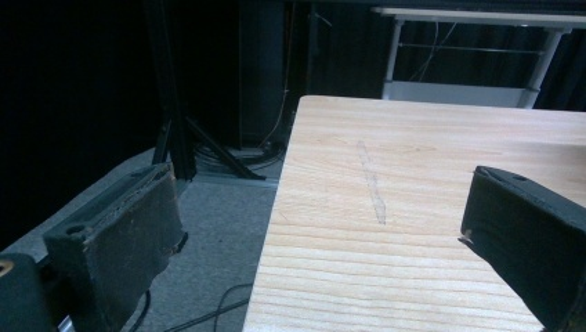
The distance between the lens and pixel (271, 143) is 1456 millimeters.
